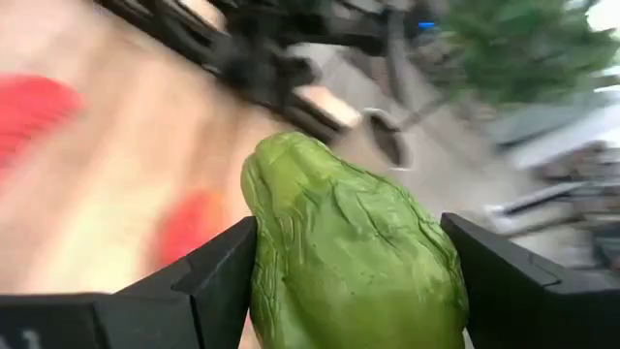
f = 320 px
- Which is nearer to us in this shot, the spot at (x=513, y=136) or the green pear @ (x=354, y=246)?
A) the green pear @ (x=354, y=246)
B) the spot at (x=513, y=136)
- A)
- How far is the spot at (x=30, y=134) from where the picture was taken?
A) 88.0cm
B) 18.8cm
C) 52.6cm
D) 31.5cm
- D)
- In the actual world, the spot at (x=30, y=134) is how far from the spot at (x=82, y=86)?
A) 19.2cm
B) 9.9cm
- B)
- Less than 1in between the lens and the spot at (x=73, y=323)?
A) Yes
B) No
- B)
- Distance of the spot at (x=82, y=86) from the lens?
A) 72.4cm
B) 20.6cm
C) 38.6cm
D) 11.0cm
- C)
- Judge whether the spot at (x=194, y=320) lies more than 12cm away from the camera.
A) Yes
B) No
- B)
